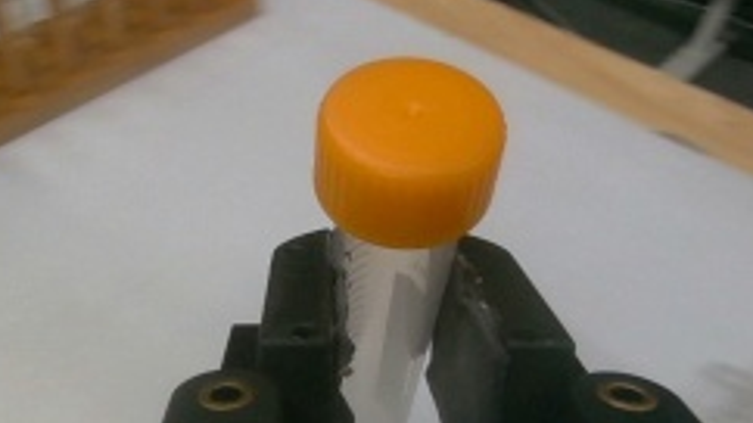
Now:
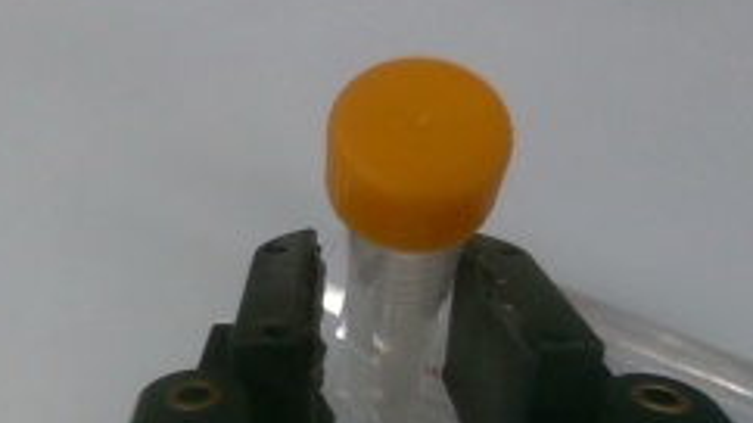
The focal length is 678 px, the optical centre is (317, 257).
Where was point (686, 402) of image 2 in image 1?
on the gripper
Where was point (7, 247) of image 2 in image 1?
hidden
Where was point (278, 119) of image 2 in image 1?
[554, 282]
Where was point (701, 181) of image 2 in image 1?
out of view
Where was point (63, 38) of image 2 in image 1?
hidden
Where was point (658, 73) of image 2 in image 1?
out of view
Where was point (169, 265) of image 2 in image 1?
hidden
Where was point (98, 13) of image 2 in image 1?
hidden
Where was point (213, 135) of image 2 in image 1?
hidden
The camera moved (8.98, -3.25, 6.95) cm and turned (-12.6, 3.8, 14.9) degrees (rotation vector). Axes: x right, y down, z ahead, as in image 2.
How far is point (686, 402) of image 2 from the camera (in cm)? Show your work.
Same point in image 1: it moves with the camera, so can't triangulate
Depth by eye ≈ 7.0 cm
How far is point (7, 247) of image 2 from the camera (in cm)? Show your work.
Same point in image 1: hidden, so can't triangulate
Depth by eye ≈ 21.1 cm
